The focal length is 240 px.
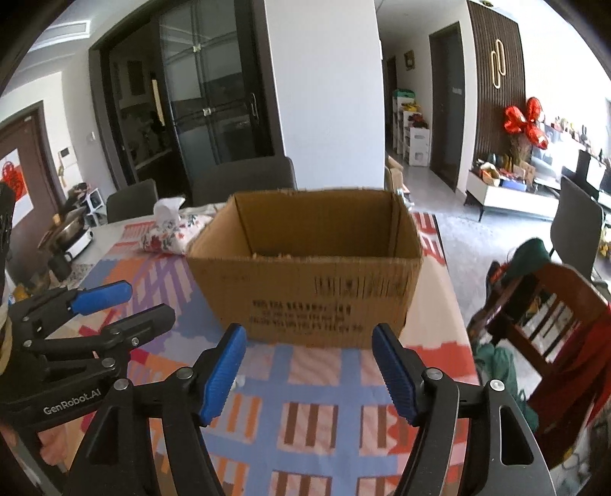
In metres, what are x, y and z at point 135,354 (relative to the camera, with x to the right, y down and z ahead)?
(-0.288, 0.153, 0.290)

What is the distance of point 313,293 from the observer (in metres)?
0.218

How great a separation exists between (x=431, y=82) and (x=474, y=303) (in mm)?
2998

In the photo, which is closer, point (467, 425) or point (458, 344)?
point (467, 425)

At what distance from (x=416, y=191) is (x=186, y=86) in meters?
2.432

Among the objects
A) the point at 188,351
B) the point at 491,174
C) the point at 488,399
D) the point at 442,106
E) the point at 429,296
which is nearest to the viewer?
the point at 488,399

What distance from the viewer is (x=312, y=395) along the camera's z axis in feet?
0.794

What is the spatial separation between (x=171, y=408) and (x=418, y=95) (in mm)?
4208

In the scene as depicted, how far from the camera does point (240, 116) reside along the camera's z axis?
49.18 inches

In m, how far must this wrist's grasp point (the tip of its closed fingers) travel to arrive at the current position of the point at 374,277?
0.087

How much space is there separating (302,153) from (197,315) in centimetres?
120.7

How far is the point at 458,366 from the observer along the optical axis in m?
0.235

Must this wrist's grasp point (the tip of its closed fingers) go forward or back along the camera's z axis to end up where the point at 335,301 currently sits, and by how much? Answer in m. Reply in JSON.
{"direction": "forward", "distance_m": 0.092}

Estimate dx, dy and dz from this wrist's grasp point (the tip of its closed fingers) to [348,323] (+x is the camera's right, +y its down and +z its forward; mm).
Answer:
(41, 28, 114)

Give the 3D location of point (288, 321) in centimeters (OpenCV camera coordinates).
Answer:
(-2.3, 6.6, 25.9)

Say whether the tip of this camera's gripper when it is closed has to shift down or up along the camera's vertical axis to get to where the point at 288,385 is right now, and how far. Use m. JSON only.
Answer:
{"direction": "down", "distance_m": 0.111}

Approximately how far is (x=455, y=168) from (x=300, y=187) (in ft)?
6.873

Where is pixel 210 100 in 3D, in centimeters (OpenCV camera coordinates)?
(-64.3, -106.4, 117.2)

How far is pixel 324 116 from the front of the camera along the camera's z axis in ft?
3.752

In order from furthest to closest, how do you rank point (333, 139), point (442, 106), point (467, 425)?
1. point (442, 106)
2. point (333, 139)
3. point (467, 425)

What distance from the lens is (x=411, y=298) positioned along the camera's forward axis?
207 mm

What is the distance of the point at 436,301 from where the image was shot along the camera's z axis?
0.323m

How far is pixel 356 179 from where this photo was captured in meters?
1.377

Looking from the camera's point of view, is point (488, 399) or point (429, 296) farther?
point (429, 296)

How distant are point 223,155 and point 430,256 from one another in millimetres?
1516

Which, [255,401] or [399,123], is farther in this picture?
[399,123]

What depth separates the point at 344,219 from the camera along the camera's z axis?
323 mm
